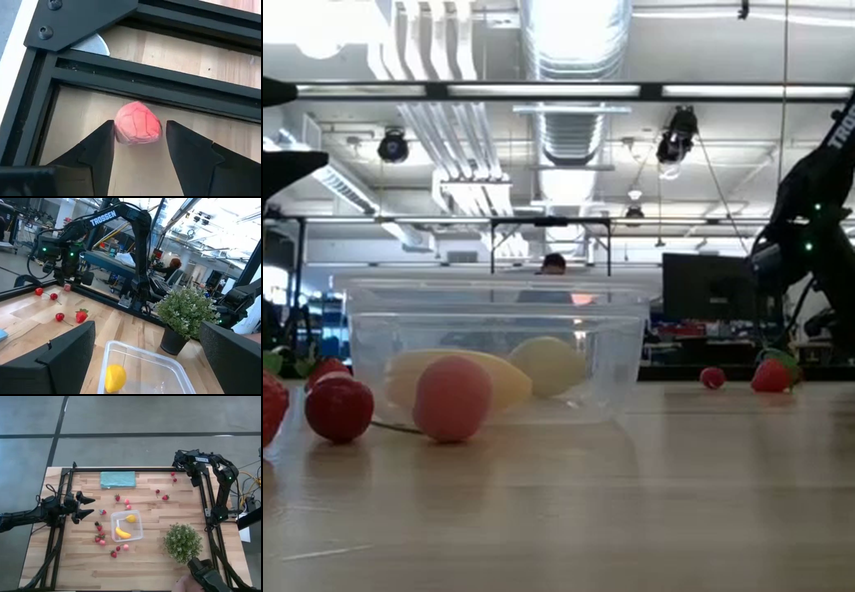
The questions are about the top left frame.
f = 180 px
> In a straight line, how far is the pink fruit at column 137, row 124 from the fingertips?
Distance from the claw tips to the pink fruit at column 137, row 124 is estimated at 7 millimetres.
